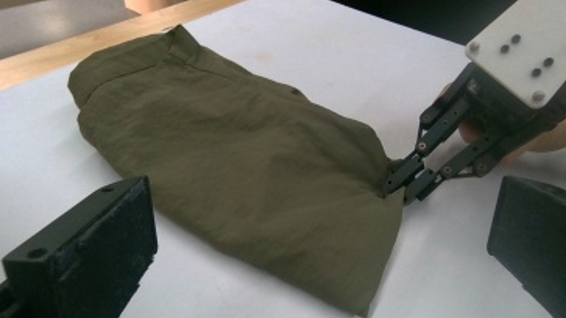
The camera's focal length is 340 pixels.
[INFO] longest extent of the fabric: 0.279 metres
